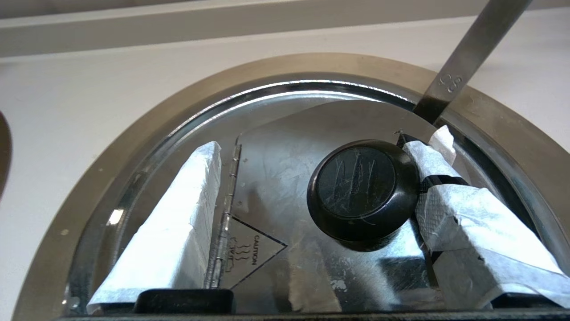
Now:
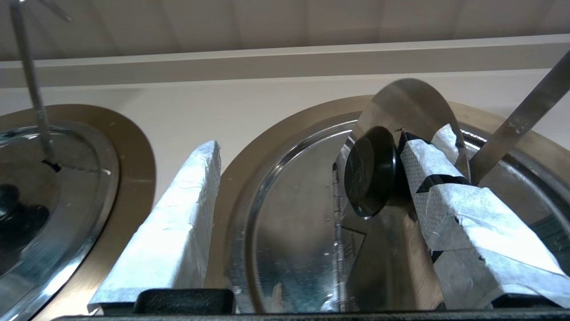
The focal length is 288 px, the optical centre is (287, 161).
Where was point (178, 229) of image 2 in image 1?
on the gripper
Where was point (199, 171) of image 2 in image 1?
on the gripper
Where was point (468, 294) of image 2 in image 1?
on the gripper
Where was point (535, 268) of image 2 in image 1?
on the gripper
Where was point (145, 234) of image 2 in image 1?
on the gripper
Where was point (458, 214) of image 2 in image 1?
on the gripper
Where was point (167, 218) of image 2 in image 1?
on the gripper
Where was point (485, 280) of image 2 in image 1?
on the gripper
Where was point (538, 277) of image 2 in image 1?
on the gripper
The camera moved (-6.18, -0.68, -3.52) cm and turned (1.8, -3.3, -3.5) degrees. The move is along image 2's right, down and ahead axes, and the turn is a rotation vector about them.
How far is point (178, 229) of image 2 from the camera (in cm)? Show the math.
Match in image 1: it moves with the camera, so can't triangulate
Depth ≈ 7.3 cm
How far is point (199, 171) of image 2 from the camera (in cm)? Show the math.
Match in image 1: it moves with the camera, so can't triangulate
Depth ≈ 9.6 cm
